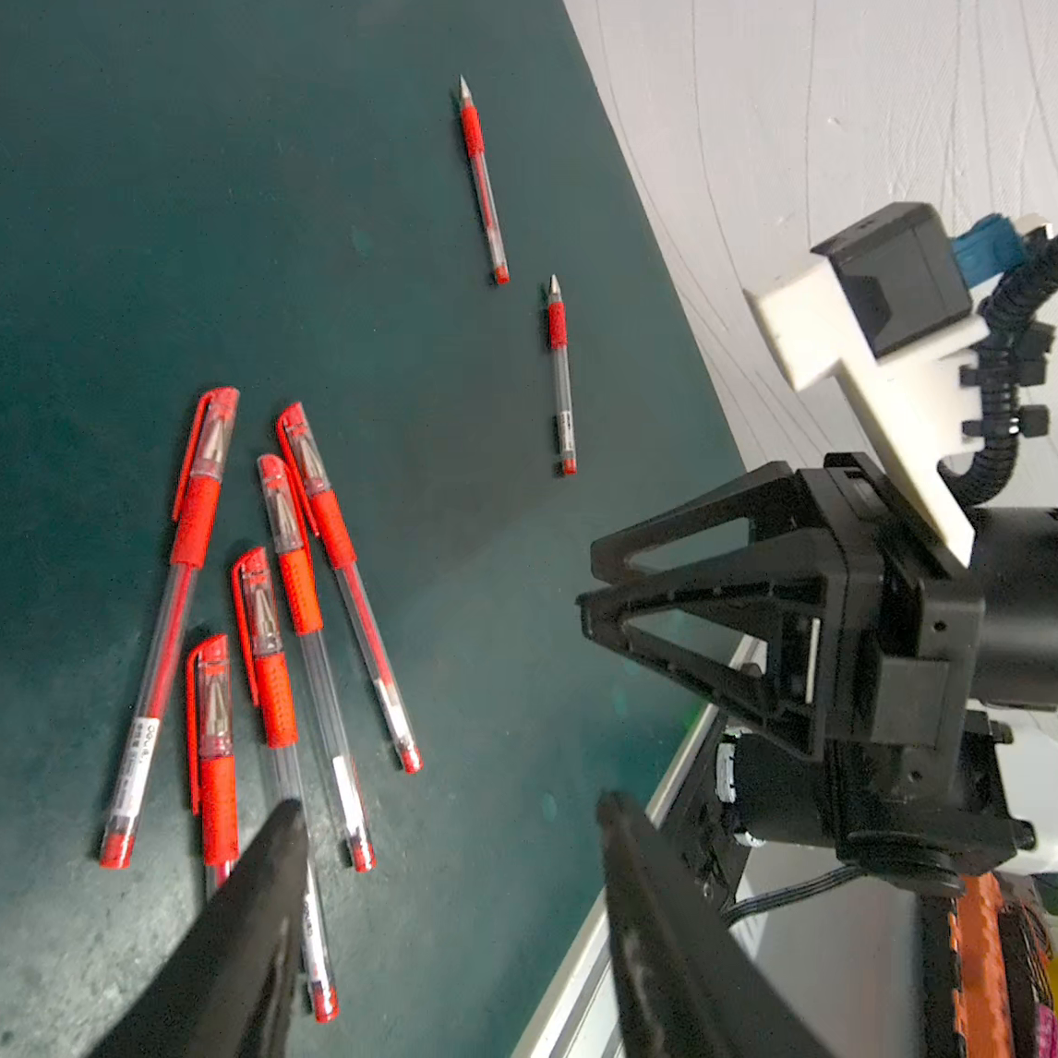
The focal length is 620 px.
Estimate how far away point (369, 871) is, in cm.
23.0
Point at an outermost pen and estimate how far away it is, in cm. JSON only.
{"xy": [472, 117], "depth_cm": 39.3}
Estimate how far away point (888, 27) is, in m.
0.476
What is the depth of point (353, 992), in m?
0.215
